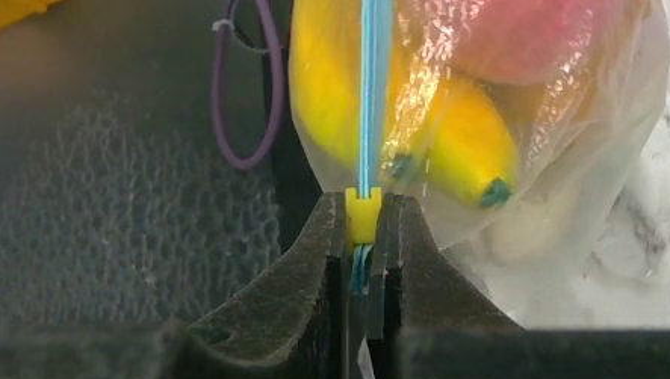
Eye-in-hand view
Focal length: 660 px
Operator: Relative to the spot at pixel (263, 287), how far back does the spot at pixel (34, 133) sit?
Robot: about 0.552 m
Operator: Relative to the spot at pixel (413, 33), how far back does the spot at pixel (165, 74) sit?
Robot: about 0.429 m
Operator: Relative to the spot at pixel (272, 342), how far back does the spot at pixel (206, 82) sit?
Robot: about 0.496 m
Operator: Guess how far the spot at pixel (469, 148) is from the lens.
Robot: about 0.163 m
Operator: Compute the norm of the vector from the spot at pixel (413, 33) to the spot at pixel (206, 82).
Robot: about 0.427 m
